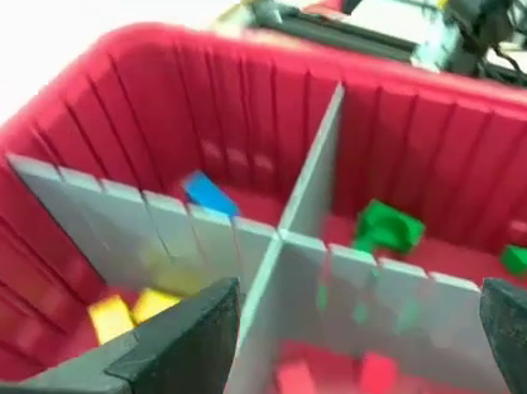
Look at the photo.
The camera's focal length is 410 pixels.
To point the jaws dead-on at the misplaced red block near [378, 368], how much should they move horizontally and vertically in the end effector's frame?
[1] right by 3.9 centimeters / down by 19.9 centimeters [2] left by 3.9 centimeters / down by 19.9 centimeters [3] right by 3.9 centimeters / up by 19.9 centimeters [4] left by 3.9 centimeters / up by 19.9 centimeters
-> 1
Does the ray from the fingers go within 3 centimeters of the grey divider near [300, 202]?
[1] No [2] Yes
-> 1
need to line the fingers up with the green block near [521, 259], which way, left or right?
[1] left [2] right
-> 2
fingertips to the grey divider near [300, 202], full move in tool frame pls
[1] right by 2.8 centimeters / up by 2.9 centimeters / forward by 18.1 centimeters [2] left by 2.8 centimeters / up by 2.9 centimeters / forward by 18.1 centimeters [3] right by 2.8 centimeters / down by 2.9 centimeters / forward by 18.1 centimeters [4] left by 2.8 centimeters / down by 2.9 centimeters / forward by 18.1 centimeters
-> 4
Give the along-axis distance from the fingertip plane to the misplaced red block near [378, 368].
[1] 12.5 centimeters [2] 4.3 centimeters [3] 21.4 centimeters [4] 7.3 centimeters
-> 3
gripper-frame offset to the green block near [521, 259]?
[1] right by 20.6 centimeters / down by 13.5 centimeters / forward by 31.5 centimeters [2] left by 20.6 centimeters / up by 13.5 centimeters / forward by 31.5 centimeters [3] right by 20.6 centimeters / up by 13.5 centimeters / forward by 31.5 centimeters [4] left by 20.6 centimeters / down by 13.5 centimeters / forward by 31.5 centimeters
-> 1
